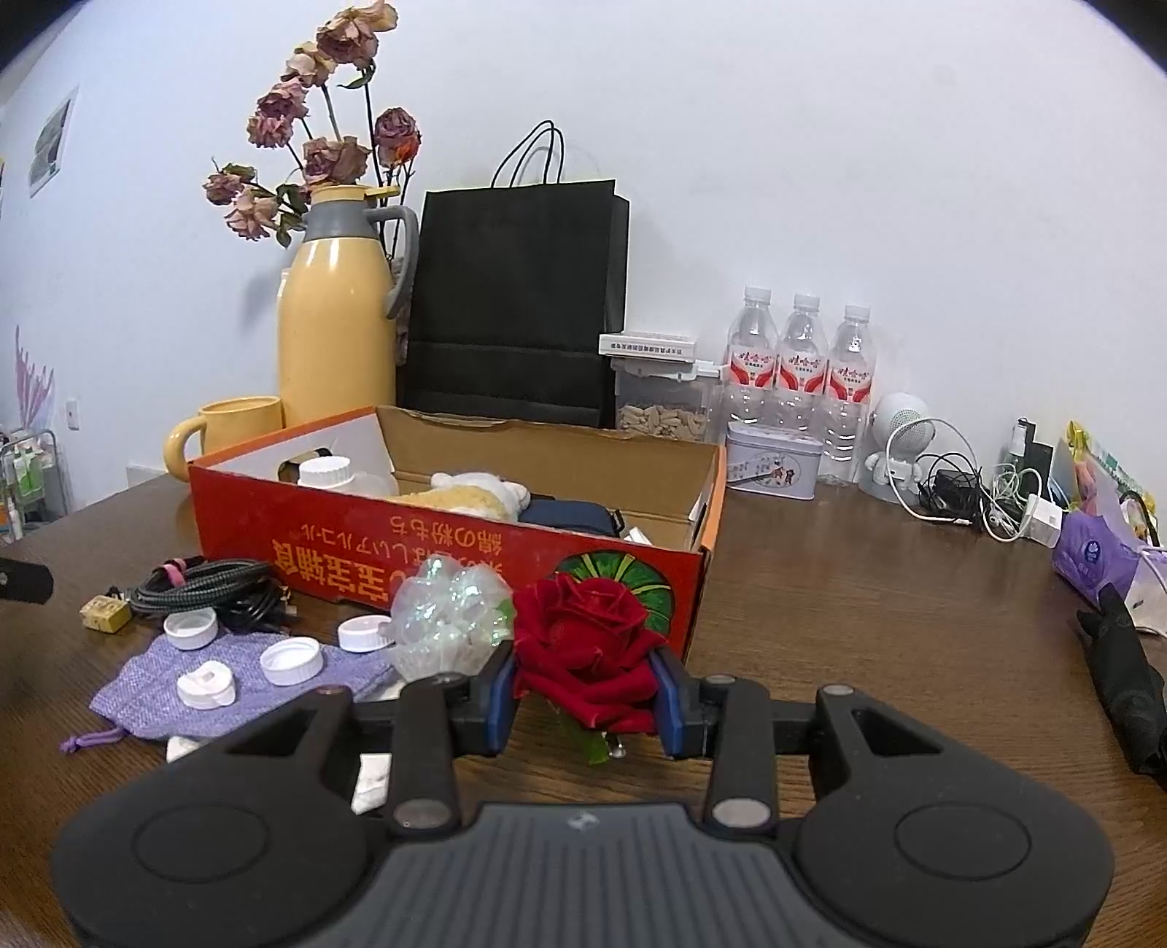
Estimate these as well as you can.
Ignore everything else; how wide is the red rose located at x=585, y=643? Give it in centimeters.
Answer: 3.3 cm
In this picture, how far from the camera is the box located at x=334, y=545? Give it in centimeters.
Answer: 26.6 cm
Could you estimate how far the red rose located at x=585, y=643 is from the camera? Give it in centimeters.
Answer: 13.1 cm
